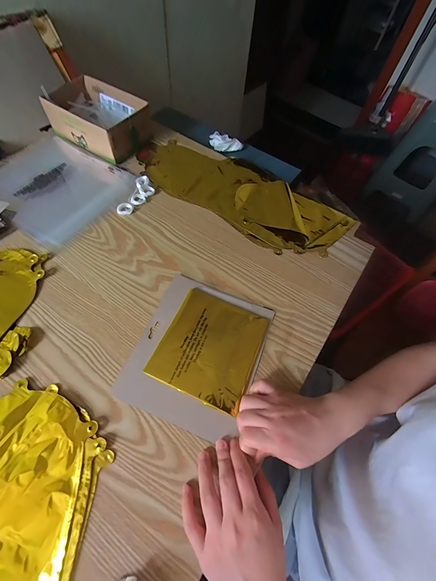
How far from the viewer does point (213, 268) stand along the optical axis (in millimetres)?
435

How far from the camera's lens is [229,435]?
0.317 m

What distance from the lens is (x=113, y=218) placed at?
0.478 m

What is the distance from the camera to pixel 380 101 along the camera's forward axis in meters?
2.158

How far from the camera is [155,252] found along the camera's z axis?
1.459 feet

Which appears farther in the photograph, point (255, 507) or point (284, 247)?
point (284, 247)

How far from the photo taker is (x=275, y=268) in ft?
1.449

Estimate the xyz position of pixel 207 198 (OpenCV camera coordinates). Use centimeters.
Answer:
(-1.9, -17.8, 50.9)

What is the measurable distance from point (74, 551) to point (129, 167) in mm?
593

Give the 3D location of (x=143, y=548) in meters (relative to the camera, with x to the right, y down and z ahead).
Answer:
(-0.075, 0.259, 0.264)

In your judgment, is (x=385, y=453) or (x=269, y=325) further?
(x=269, y=325)

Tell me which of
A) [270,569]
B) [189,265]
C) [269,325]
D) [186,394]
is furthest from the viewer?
[189,265]

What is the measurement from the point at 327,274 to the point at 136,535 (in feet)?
1.390

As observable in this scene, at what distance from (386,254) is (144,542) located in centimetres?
93.5

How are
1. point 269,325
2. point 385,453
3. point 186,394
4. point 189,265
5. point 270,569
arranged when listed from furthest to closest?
point 189,265 → point 269,325 → point 186,394 → point 385,453 → point 270,569

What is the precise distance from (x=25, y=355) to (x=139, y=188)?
342 millimetres

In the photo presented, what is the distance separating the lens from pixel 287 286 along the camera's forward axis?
42.7 centimetres

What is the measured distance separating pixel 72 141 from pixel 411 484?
0.760m

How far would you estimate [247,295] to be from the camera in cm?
41.1

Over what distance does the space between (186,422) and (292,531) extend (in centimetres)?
24.9

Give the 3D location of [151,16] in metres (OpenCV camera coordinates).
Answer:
(-0.191, -0.786, 0.755)

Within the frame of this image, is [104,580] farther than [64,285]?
No

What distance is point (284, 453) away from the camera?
277 mm
